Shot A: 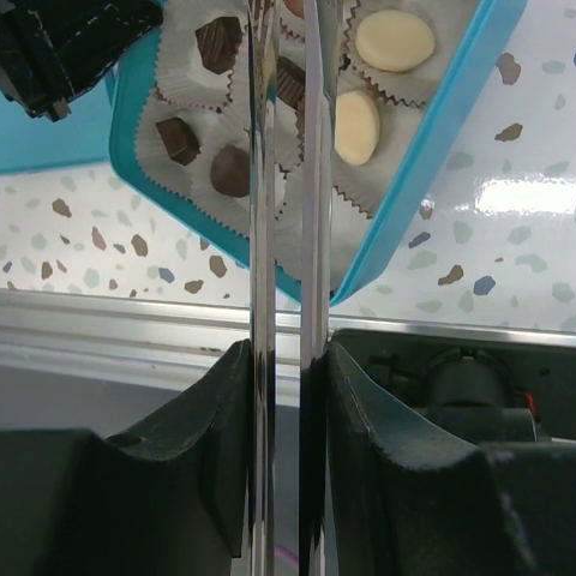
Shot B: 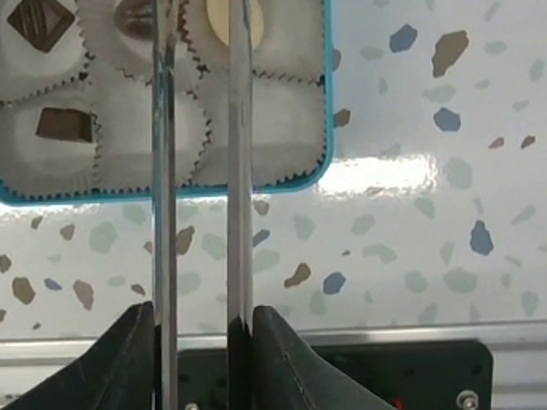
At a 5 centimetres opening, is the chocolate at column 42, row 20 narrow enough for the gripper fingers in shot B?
yep
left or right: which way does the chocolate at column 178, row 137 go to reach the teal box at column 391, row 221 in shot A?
right
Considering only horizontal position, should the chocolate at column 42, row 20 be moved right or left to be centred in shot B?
right
